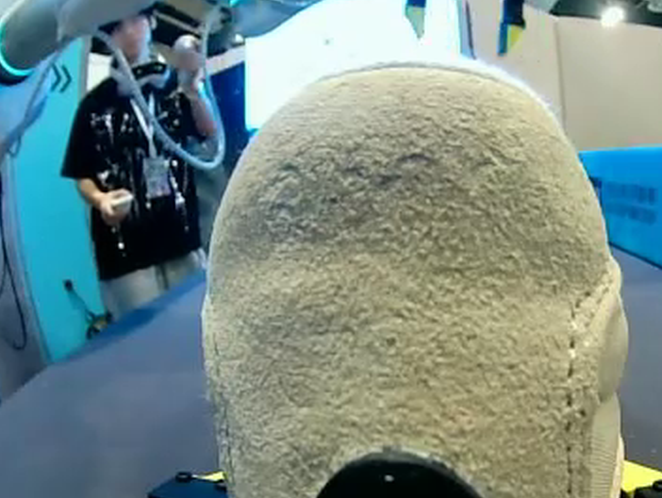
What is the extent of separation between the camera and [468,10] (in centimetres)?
166.9

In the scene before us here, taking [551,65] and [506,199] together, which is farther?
[551,65]

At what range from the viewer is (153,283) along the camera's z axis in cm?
118.0

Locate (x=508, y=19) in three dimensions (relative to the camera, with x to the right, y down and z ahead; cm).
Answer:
(16.4, -25.3, 34.2)

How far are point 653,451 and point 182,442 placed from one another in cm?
22.0

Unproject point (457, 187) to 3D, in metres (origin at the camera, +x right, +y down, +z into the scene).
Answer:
(0.015, -0.008, 0.047)

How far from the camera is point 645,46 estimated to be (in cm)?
164.8

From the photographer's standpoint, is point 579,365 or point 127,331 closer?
point 579,365

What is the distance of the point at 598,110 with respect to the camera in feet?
6.081

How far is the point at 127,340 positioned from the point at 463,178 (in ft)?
1.297

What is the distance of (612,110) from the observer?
5.970ft

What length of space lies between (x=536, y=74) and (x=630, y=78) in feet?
2.117

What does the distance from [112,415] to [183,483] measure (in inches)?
7.01

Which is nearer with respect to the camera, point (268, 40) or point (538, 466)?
point (538, 466)

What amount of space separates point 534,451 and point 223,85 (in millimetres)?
2606

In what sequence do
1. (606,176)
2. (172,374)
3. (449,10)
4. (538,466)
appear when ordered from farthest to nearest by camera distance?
(449,10) → (606,176) → (172,374) → (538,466)

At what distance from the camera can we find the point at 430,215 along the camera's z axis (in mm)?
47

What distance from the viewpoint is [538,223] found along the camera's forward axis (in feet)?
0.147

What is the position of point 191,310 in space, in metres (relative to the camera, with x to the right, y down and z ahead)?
(-0.159, 0.061, 0.425)

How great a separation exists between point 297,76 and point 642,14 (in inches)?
110.30

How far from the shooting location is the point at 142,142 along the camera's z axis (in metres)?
1.103

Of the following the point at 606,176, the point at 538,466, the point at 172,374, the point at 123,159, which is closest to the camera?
the point at 538,466

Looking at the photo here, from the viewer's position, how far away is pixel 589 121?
74.34 inches
